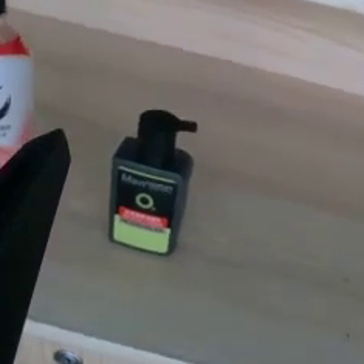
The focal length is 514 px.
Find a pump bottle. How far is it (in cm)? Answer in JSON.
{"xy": [149, 189], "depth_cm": 42.3}
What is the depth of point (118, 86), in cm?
67.7
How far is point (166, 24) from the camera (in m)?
0.771
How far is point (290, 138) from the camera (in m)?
0.663
